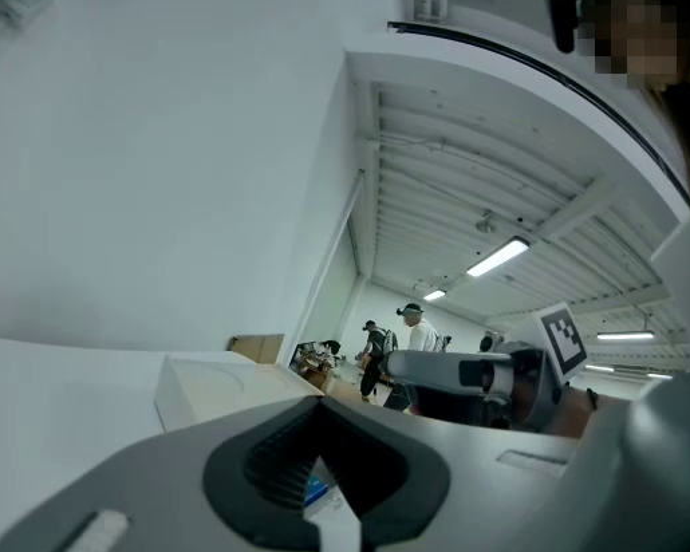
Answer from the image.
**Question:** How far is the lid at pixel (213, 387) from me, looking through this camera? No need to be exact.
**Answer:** 0.22 meters.

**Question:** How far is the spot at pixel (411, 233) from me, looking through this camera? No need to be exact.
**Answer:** 3.19 meters.

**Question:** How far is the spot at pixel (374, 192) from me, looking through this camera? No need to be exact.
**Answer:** 2.39 meters.

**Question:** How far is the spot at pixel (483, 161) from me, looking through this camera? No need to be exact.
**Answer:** 1.51 meters.

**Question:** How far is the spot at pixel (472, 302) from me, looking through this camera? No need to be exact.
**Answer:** 4.56 meters.

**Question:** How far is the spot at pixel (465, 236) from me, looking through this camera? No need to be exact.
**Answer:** 2.65 meters.

